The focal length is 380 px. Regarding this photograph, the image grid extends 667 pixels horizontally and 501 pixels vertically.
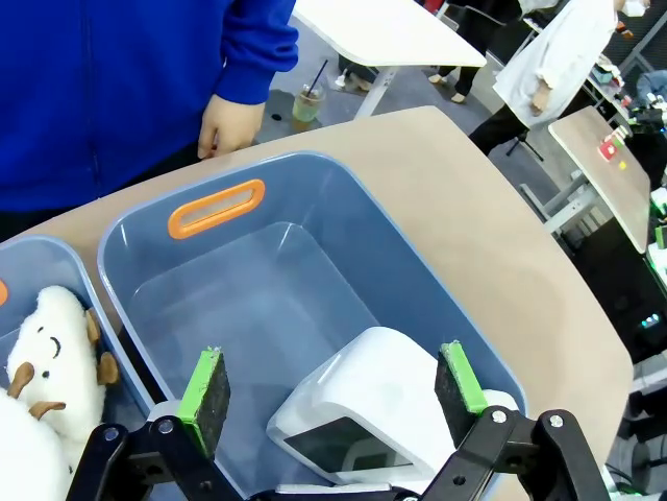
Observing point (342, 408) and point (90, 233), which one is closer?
point (342, 408)

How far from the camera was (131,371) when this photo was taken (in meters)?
0.164

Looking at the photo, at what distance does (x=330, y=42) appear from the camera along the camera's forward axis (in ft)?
2.116

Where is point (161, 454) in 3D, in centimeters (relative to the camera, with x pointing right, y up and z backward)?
(-4.6, -5.3, -8.5)

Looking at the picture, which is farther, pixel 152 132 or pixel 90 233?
pixel 152 132

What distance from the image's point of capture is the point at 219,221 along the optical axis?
0.914 ft

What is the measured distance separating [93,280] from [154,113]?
0.183m

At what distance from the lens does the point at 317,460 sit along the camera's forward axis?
22.2 cm

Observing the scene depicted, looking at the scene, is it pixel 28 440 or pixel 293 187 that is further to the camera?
pixel 293 187

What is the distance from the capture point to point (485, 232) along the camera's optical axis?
19.06 inches

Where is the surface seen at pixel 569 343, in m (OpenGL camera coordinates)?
(0.332, -0.123, -0.450)

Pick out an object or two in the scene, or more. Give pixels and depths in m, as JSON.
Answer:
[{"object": "clock", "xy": [376, 419], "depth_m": 0.156}]

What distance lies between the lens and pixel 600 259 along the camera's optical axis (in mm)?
1401

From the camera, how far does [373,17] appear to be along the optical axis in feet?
2.593

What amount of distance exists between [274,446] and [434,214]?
328 millimetres

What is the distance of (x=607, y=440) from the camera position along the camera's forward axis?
391 millimetres

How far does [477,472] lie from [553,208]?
2.634 metres

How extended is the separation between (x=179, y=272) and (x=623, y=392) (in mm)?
652
